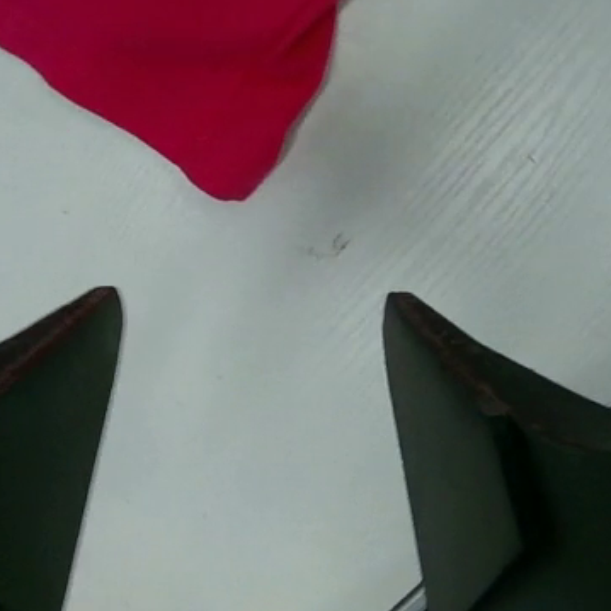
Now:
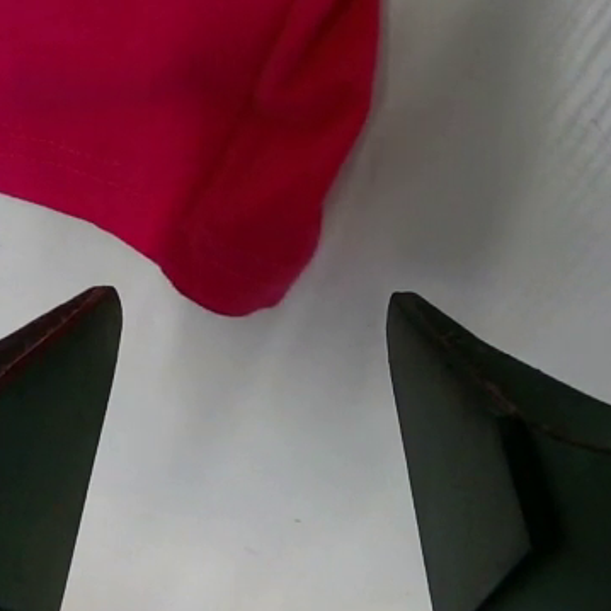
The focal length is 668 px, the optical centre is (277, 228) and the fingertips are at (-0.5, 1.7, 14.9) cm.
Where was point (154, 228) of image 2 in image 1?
[177, 141]
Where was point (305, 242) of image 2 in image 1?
[271, 156]
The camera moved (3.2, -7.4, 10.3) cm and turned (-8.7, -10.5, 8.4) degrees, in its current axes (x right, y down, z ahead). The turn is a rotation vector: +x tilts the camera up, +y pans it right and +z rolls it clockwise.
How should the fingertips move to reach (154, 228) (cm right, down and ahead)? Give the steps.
Same point in image 1: (177, 141)
Lens distortion: small
With the camera's turn undone = (177, 141) rotated by (8.7, 10.5, -8.4) degrees = (279, 44)
Parallax in y = 44 - 228 = -184 px
Pixels from centre = 44 - 228 = -184 px
Depth = (focal length * move down - pixels from centre * move ahead) / parallax = (668 * (-7.4) - (-184) * 10.3) / (-184) = (-4943.2 - (-1895.2)) / (-184) = -3048 / (-184) = 16.6 cm
Right of the camera = (x - centre x) * depth / focal length = (154 - 277) * 16.6 / 668 = -3.1 cm
Down from the camera = (y - centre y) * depth / focal length = (228 - 228) * 16.6 / 668 = 0.0 cm
From the fingertips = (right, down, depth) - fingertips = (-3.1, 0.0, 16.6) - (-0.5, 1.7, 14.9) = (-2.6, -1.7, 1.7) cm
Between the fingers? no
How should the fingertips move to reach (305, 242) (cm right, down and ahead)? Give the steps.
Same point in image 1: (271, 156)
Lens distortion: small
With the camera's turn undone = (271, 156) rotated by (8.7, 10.5, -8.4) degrees = (377, 42)
Parallax in y = 42 - 242 = -200 px
Pixels from centre = 42 - 228 = -186 px
Depth = (focal length * move down - pixels from centre * move ahead) / parallax = (668 * (-7.4) - (-186) * 10.3) / (-200) = (-4943.2 - (-1915.8)) / (-200) = -3027.4 / (-200) = 15.1 cm
Right of the camera = (x - centre x) * depth / focal length = (305 - 277) * 15.1 / 668 = 0.6 cm
Down from the camera = (y - centre y) * depth / focal length = (242 - 228) * 15.1 / 668 = 0.3 cm
From the fingertips = (right, down, depth) - fingertips = (0.6, 0.3, 15.1) - (-0.5, 1.7, 14.9) = (1.1, -1.4, 0.2) cm
Between the fingers? maybe
